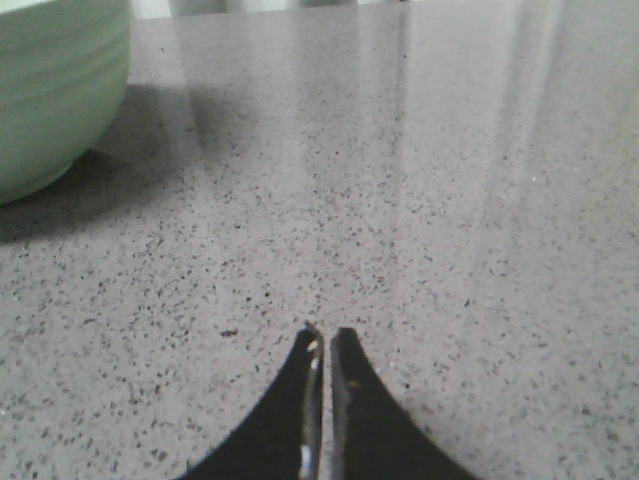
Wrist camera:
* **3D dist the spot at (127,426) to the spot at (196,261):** 77 mm
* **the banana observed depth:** not in this picture
